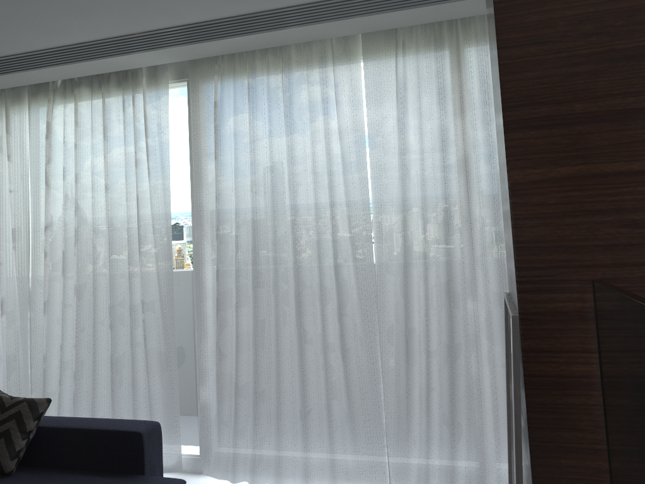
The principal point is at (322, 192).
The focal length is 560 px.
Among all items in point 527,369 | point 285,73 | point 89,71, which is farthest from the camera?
point 89,71

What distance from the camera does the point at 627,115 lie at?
1270mm

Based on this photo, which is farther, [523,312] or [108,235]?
[108,235]

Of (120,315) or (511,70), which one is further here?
(120,315)

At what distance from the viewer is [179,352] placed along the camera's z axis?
357 centimetres

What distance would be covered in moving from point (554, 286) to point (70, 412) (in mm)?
3482

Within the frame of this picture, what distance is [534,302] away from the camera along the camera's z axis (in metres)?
1.30

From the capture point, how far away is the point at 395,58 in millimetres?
3168

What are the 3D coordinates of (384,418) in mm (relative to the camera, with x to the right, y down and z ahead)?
(338, 1230, 3032)

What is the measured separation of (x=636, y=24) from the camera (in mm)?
1277

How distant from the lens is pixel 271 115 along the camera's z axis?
131 inches

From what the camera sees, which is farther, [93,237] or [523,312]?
[93,237]

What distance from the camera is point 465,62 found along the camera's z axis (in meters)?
3.07

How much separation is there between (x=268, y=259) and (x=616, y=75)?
2354mm

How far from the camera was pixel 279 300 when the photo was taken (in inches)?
127

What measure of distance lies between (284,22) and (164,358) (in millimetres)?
2174

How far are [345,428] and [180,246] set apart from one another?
59.9 inches

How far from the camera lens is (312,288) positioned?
3.23 metres

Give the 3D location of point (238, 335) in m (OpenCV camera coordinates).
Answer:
(-0.50, 0.85, 3.29)

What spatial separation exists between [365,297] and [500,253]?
30.3 inches

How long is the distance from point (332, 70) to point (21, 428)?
253 cm

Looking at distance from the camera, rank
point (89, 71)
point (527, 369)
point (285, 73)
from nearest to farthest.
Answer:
point (527, 369) → point (285, 73) → point (89, 71)

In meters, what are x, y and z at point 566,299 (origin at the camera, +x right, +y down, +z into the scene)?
(0.56, 0.25, 1.28)
